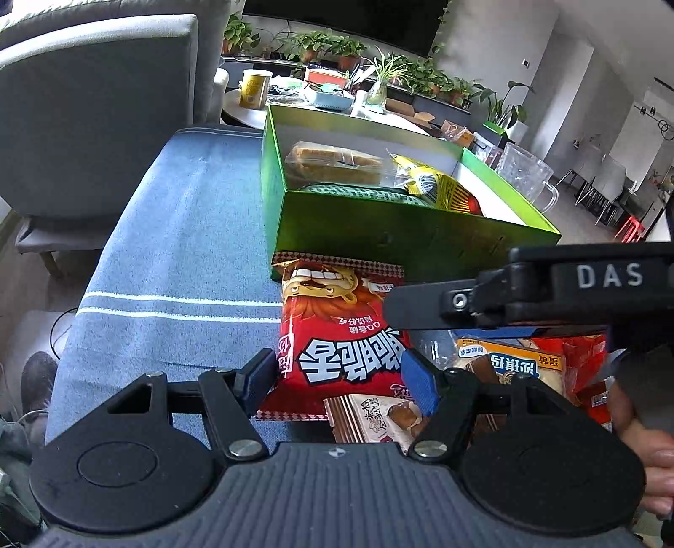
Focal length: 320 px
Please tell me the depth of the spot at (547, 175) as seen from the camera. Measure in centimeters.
Approximately 36.2cm
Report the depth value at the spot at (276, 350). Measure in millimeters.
Approximately 172mm
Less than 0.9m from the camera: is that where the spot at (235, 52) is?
No
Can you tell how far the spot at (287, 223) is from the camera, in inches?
Approximately 7.1in
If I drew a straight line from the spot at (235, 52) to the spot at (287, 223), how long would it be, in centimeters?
Approximately 229.1cm
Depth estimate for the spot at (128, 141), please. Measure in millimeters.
Approximately 426mm
